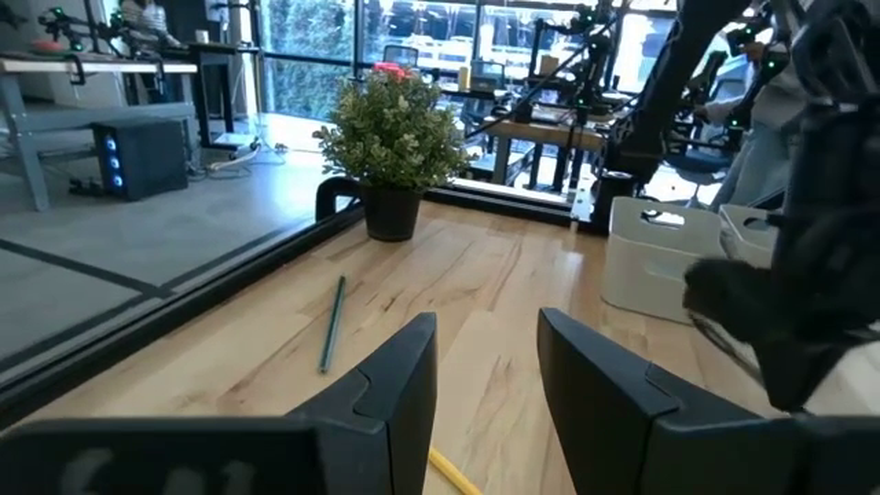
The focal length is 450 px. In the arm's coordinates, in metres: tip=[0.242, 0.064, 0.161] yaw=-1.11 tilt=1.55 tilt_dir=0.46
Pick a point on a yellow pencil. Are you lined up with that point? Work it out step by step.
Yellow pencil: at (442, 462)
Where the gripper would land if lowered vertically: below the picture
Offset right in the picture: about 0.007 m
Offset up in the picture: about 0.122 m
Picture right, in the arm's axes = (cos(yaw), sin(yaw)) = (cos(-1.11), sin(-1.11)) = (0.445, -0.896)
Picture up, in the arm's axes = (-sin(yaw), cos(yaw)) = (0.896, 0.445)
Move = offset right * picture right + offset up * picture up = 0.007 * (0.445, -0.896) + 0.122 * (0.896, 0.445) = (0.112, 0.048) m
New position = tip + move = (0.242, 0.064) + (0.112, 0.048) = (0.354, 0.112) m
Length of the move = sqrt(0.112^2 + 0.048^2) = 0.122 m
Lined up (within 0.02 m)? 0.122 >= 0.02, so no
